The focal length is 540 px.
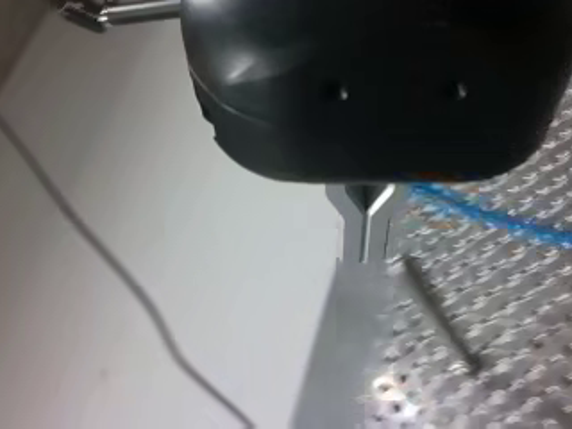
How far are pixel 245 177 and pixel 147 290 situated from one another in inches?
5.48

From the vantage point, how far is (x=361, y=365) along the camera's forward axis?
37.7 centimetres

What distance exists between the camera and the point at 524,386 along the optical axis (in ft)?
1.061

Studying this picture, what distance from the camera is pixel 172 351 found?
462mm

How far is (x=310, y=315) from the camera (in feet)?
1.364

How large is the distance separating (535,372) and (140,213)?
1.318 feet

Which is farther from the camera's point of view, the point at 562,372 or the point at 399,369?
the point at 399,369

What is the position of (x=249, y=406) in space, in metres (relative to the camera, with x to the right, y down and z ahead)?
(-0.027, 0.143, 0.402)

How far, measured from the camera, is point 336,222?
44.9cm

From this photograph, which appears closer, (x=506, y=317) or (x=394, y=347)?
(x=506, y=317)

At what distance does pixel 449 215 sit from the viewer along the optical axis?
0.404 meters

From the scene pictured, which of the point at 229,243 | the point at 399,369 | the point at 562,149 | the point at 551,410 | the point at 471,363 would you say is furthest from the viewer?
the point at 229,243

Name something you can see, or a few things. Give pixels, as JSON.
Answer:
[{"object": "slim upright post", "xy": [438, 313]}, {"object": "blue cable", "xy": [542, 235]}]

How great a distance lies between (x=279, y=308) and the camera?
432 mm

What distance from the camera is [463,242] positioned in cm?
38.8

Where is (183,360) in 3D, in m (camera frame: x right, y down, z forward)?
(-0.085, 0.121, 0.453)

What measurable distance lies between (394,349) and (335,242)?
10.4 centimetres

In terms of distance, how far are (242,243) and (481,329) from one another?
0.722ft
